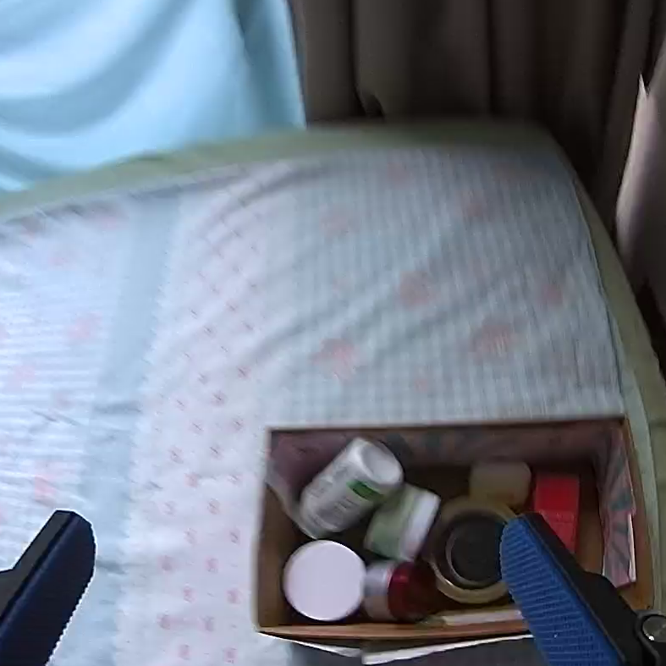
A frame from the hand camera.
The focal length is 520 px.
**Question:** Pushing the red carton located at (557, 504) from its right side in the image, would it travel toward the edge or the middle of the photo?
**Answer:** the middle

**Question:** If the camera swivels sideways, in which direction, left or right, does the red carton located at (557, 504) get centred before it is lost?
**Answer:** right

